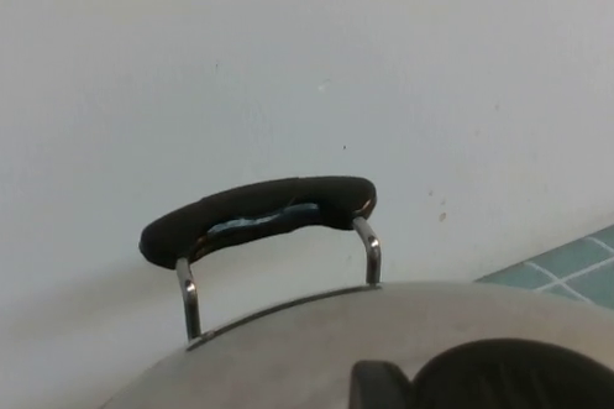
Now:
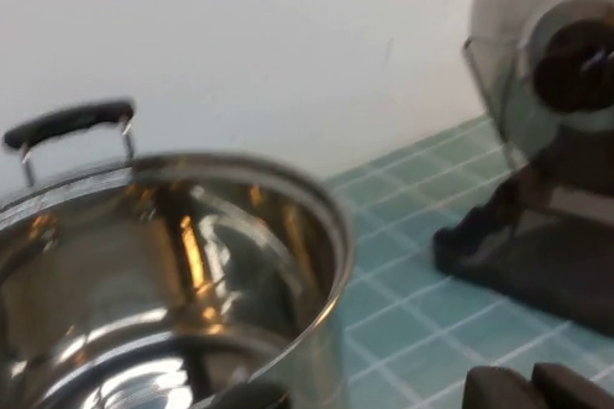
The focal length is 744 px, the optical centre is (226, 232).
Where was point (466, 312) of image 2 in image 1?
out of view
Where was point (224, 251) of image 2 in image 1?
out of view
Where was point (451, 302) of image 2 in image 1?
out of view
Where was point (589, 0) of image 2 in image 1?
out of view
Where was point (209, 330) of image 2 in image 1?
out of view
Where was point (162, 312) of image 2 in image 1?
out of view
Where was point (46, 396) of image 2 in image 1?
out of view
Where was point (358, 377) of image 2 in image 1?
out of view
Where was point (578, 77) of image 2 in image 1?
out of view
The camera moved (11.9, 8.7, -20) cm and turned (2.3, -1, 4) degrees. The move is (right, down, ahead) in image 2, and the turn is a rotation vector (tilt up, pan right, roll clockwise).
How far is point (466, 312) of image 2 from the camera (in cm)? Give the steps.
In image 1: out of view, so can't triangulate
Depth by eye: about 49.1 cm
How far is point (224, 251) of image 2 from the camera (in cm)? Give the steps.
In image 1: out of view, so can't triangulate
Depth by eye: about 46.2 cm
